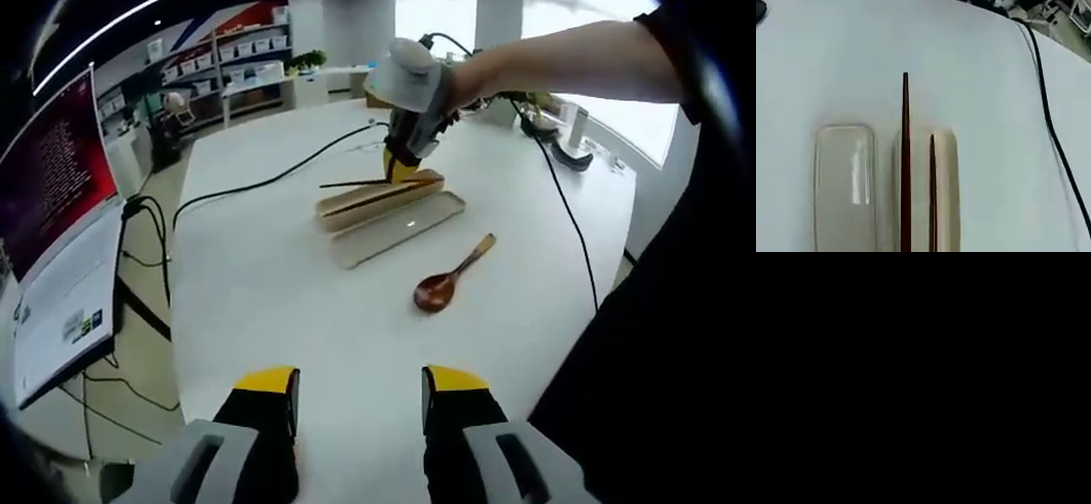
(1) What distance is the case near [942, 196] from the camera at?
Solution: 7.1 inches
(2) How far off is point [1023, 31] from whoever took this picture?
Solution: 14.0 inches
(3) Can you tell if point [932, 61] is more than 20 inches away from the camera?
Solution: No
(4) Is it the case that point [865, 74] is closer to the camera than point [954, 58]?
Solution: Yes
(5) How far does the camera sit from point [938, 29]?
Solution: 11.0 inches
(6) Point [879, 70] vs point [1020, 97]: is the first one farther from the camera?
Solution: No
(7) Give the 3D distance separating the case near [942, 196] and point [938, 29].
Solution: 8.5 inches
